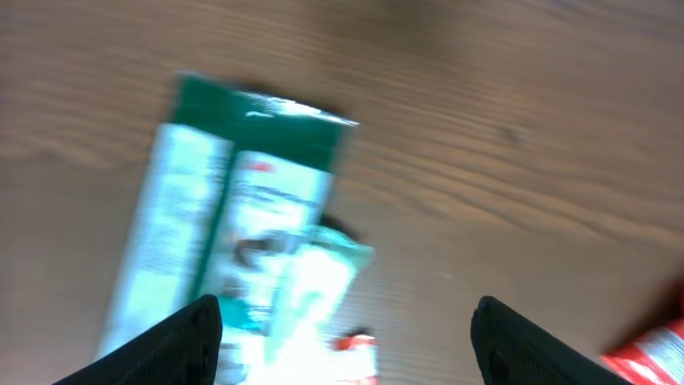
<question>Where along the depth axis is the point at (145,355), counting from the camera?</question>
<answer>65 mm</answer>
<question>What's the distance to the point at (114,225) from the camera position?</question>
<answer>280 mm</answer>
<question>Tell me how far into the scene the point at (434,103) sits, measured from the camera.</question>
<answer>300 mm</answer>
